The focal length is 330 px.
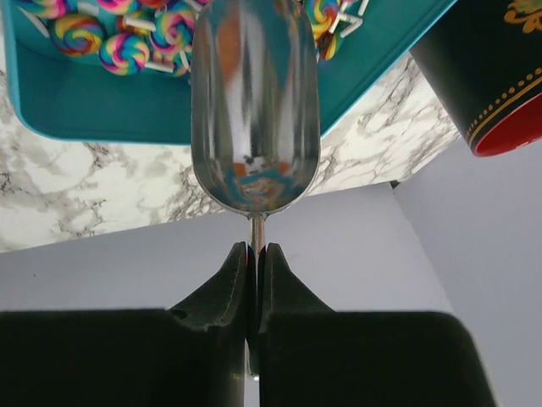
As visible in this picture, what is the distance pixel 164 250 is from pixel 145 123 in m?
0.33

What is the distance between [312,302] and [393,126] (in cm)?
37.2

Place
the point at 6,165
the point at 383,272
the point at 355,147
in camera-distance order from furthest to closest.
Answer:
the point at 383,272, the point at 355,147, the point at 6,165

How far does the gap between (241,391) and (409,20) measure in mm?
199

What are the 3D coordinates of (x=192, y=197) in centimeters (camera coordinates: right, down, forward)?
(-9.8, -0.9, 40.3)

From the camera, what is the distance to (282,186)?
13.6cm

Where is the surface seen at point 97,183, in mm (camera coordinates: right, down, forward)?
(-165, -20, 310)

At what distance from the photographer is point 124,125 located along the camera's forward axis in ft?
0.60

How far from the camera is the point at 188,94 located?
0.22 m

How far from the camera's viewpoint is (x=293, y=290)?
90 mm

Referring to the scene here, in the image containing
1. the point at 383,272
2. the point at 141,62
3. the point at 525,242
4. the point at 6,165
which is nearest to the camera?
the point at 141,62

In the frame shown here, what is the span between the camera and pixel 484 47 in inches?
7.25

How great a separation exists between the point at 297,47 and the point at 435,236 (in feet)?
1.83

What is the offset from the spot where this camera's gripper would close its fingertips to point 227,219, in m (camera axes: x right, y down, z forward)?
(-0.068, 0.003, 0.392)

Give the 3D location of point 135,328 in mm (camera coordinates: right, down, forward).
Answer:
(-14, 12, 33)

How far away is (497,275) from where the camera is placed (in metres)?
0.50

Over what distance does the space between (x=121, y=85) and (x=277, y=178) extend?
12.4 cm

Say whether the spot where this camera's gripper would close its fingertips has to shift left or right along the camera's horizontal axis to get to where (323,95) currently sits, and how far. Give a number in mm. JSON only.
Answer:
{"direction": "right", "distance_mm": 42}

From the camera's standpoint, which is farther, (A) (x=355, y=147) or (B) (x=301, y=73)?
(A) (x=355, y=147)

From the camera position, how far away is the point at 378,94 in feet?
1.08

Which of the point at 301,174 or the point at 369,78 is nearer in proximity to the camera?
the point at 301,174

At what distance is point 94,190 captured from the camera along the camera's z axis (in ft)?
1.04

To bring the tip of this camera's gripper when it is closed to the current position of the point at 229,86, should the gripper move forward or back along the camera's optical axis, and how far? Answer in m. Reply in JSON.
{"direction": "back", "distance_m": 0.021}

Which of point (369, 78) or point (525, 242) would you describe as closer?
point (369, 78)

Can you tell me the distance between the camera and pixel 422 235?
62.0 cm

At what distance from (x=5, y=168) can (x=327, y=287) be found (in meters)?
0.44

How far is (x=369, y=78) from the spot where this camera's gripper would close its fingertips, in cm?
13.2
